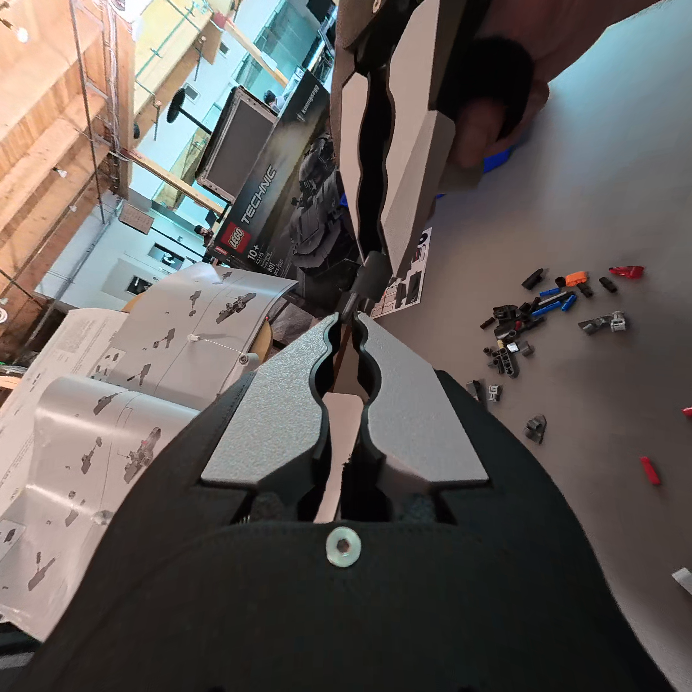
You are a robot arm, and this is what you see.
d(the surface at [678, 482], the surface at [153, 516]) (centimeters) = 26.9
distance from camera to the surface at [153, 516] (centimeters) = 5.7
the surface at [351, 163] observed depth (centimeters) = 14.9
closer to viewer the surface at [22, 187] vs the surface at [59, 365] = surface at [59, 365]
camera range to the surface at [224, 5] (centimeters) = 494.1
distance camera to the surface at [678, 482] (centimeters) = 17.4
